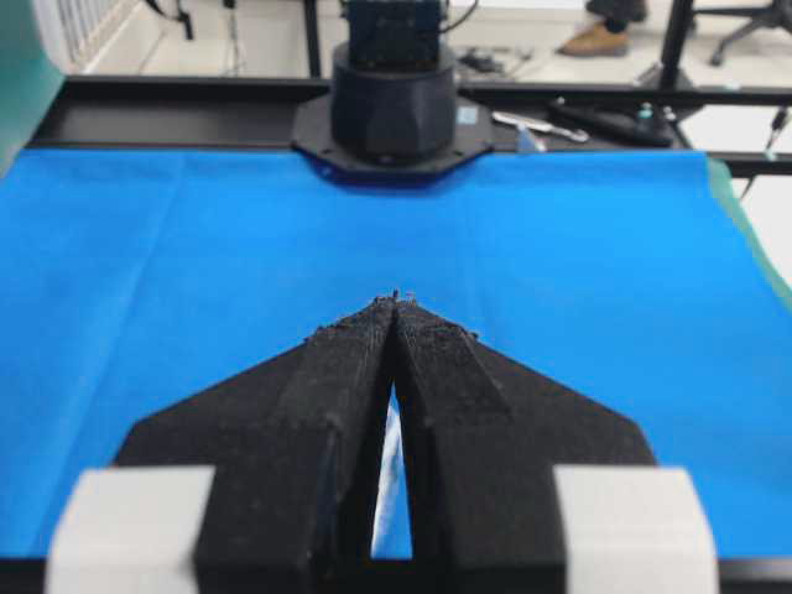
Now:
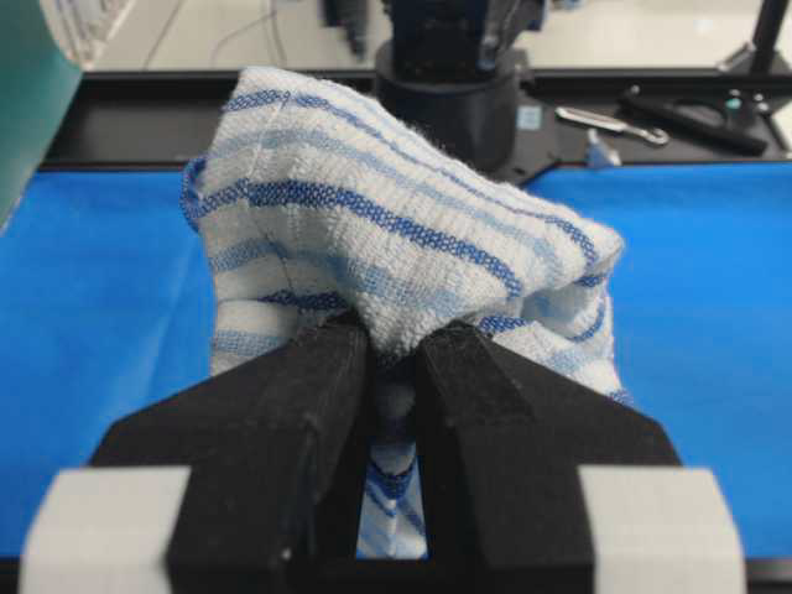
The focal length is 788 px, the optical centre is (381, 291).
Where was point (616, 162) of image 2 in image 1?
[542, 149]
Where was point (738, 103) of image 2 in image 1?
[649, 113]
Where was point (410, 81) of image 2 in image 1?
[364, 70]
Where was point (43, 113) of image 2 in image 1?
[30, 102]
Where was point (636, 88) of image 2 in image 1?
[562, 99]
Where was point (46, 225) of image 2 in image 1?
[32, 191]
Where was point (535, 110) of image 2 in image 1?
[472, 110]
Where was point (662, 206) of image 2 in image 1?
[581, 184]
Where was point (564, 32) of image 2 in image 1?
hidden
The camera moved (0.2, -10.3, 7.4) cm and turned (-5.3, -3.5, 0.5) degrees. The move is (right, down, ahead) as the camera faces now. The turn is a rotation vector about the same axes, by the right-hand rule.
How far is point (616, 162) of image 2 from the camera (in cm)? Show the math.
In image 1: (542, 149)
Lens distortion: small
Corrected for the turn = (542, 149) rotated by (5.3, 3.5, -0.5) degrees = (595, 68)
Parallax in y = 68 − 162 = -94 px
Pixels from centre = 68 − 291 = -223 px
Depth = (focal length × move down − pixels from centre × move ahead) ÷ parallax = (788 × (-10.3) − (-223) × 7.4) ÷ (-94) = (-8116.4 − (-1650.2)) ÷ (-94) = -6466.2 ÷ (-94) = 68.8 cm
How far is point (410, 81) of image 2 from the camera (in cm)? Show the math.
In image 1: (364, 70)
Lens distortion: small
Corrected for the turn = (364, 70) rotated by (5.3, 3.5, -0.5) degrees = (410, -11)
Parallax in y = -11 − 81 = -92 px
Pixels from centre = -11 − 291 = -302 px
Depth = (focal length × move down − pixels from centre × move ahead) ÷ parallax = (788 × (-10.3) − (-302) × 7.4) ÷ (-92) = (-8116.4 − (-2234.8)) ÷ (-92) = -5881.6 ÷ (-92) = 63.9 cm
